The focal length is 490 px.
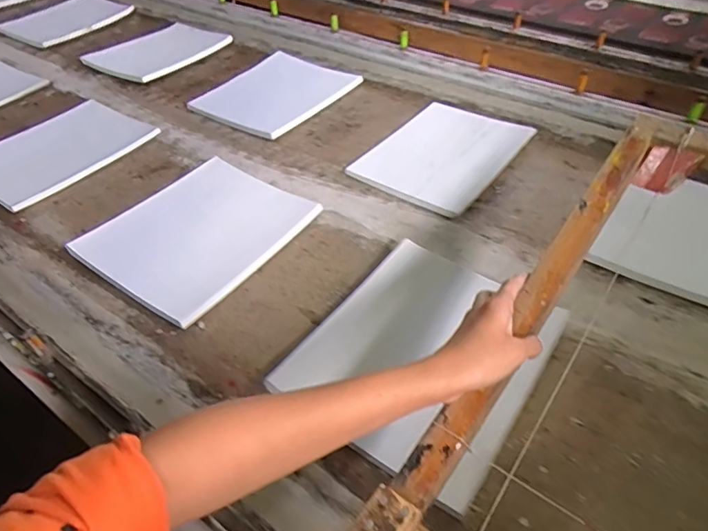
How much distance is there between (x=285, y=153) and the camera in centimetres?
88.3

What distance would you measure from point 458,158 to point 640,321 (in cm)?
37.8

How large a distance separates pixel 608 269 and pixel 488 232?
0.163 meters

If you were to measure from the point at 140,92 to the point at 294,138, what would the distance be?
39.3 centimetres

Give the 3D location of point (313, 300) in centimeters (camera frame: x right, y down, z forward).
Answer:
(-5.1, 4.5, 63.2)

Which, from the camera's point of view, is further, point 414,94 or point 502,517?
point 414,94

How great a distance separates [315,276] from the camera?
2.158ft

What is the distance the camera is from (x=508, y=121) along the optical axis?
0.913 m

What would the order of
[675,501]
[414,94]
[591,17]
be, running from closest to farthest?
[675,501], [414,94], [591,17]

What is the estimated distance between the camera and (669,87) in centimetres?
109.1

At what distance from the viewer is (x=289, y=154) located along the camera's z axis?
879mm

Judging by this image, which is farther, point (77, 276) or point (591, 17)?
point (591, 17)

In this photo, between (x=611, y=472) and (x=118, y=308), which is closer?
(x=611, y=472)

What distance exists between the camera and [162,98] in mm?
1029

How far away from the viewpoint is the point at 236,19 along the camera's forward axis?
1291 mm

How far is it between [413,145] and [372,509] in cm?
64.0

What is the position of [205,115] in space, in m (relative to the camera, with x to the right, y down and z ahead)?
(-0.292, -0.295, 0.990)

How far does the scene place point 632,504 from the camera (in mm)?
431

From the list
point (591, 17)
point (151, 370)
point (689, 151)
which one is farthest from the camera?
point (591, 17)

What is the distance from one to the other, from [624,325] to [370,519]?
40.8cm

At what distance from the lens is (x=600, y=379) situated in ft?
1.694

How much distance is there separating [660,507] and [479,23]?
1.247m

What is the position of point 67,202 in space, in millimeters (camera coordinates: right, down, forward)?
(-457, -100, 805)
